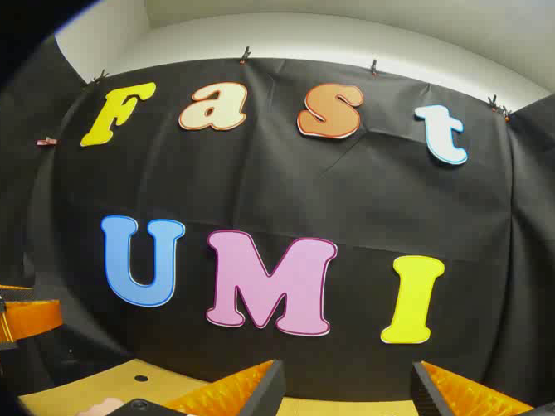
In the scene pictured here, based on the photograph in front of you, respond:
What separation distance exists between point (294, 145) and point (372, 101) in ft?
1.076

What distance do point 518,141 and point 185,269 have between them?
1314 millimetres

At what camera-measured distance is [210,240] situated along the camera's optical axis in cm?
73.0

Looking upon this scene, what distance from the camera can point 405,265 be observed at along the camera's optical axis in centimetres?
65.5

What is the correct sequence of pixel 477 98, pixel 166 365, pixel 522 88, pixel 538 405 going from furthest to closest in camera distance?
pixel 522 88
pixel 477 98
pixel 166 365
pixel 538 405

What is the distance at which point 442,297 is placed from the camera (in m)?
0.620

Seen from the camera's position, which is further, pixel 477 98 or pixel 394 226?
pixel 477 98

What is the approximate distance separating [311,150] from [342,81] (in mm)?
357

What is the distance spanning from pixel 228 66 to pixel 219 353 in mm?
1120

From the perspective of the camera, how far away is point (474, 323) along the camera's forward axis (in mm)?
581

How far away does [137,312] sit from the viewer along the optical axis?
738 mm

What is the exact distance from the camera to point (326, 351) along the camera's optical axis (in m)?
0.648

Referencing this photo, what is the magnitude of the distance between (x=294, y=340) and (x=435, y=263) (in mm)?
487

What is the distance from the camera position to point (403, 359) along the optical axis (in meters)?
0.605

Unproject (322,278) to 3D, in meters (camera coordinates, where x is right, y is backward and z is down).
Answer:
(0.116, -0.676, 0.212)

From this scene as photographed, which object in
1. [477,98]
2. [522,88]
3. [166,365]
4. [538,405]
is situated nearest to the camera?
[538,405]

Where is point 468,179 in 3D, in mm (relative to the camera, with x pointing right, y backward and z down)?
(603, -692, -131)

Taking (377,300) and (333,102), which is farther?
(333,102)

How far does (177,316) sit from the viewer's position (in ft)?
2.361

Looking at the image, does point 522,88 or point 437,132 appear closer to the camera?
point 437,132

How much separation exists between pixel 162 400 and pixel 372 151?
3.737 ft

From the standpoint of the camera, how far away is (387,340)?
623 millimetres

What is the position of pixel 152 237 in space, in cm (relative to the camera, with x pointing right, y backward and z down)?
(-39.2, -74.4, 8.3)
